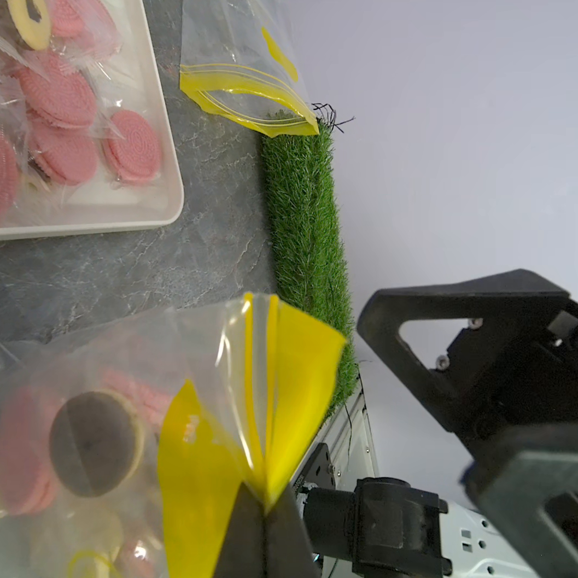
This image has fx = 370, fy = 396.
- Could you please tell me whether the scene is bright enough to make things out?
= Yes, the scene is lit well enough to make things out clearly.
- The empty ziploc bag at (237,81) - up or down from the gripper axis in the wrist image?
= up
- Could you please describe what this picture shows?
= A robot gripper is holding the yellow edge of a clear zip bag with pink and dark round items inside, near a white tray of wrapped pink items, another zip bag and a strip of artificial grass on a grey surface, with black and white robotic equipment at the side.
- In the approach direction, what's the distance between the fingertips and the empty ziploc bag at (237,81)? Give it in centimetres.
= 32.5
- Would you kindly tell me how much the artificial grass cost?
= I'm afraid I can't tell its price from a photo.
